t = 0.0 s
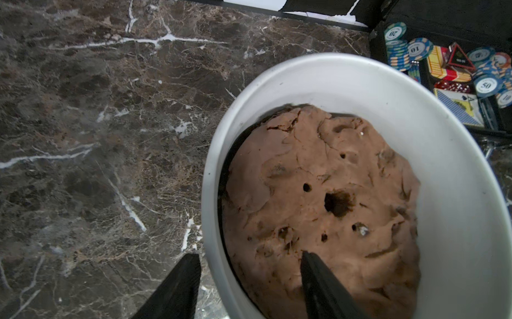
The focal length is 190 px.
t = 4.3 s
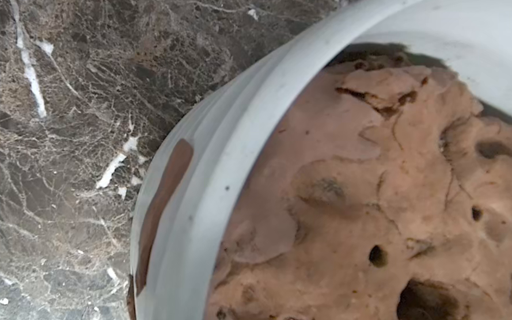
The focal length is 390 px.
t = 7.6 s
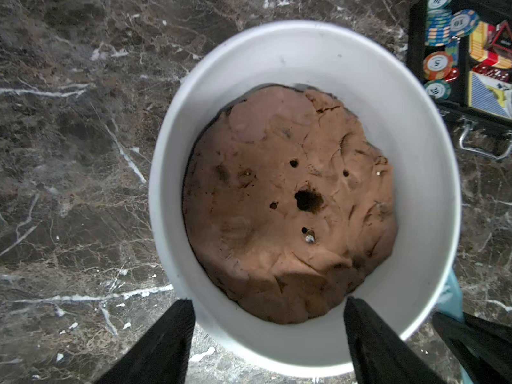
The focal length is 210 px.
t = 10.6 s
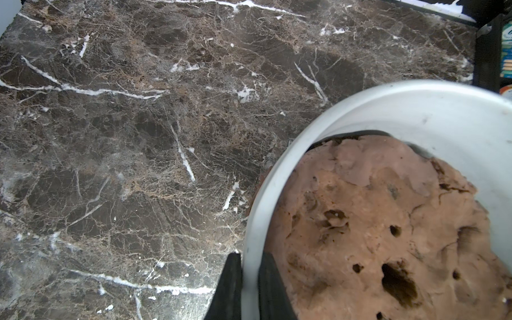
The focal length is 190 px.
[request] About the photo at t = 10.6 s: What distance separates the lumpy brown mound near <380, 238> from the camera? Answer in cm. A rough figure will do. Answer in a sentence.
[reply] Relative to the camera, the lumpy brown mound near <380, 238> sits at a depth of 11 centimeters.
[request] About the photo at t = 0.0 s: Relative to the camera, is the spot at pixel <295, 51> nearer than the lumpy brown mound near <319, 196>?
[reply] No.
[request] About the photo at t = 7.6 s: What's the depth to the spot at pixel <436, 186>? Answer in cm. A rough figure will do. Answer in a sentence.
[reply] The depth of the spot at pixel <436, 186> is 15 centimeters.
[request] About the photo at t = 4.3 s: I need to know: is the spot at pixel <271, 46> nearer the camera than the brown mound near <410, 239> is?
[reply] No.
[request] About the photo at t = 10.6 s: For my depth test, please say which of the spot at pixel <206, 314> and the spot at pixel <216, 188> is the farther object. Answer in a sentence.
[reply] When the spot at pixel <206, 314> and the spot at pixel <216, 188> are compared by camera distance, the farther is the spot at pixel <216, 188>.
